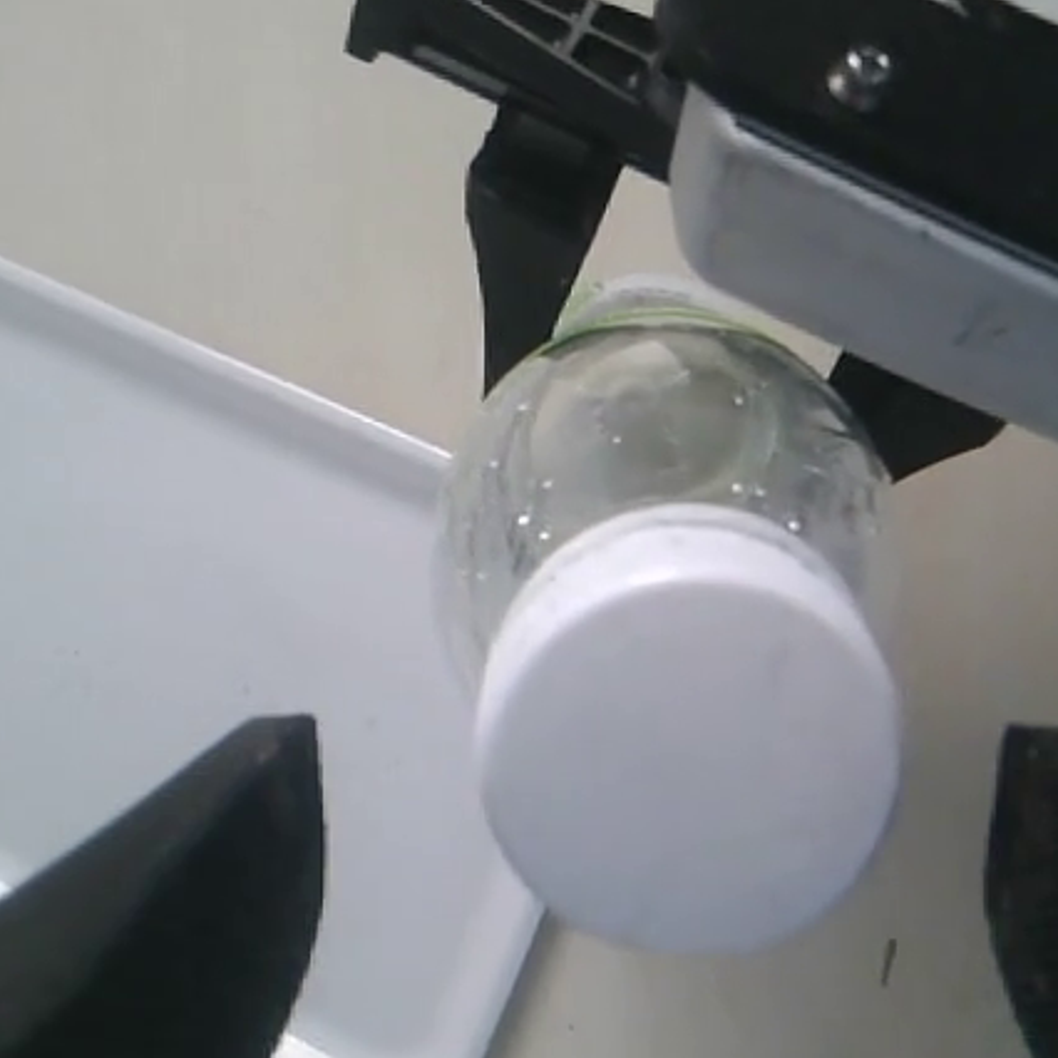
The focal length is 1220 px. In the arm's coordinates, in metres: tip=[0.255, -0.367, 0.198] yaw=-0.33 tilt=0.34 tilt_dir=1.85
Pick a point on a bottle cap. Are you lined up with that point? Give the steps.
Bottle cap: pixel (691, 728)
Going straight down, the gripper lands at: (671, 812)
Gap right in the picture ≈ 0.004 m
Gap up in the picture ≈ 0.011 m
Picture right, in the arm's axes = (cos(yaw), sin(yaw)) = (cos(-0.33), sin(-0.33)) = (0.946, -0.324)
Picture up, in the arm's axes = (-sin(yaw), cos(yaw)) = (0.324, 0.946)
Move = gap right × picture right + gap up × picture up = 0.004 × (0.946, -0.324) + 0.011 × (0.324, 0.946) = (0.007, 0.009) m
New position = tip + move = (0.255, -0.367) + (0.007, 0.009) = (0.262, -0.358) m
Length of the move = √(0.007² + 0.009²) = 0.011 m
Lined up (within 0.02 m)? 0.011 < 0.02, so yes
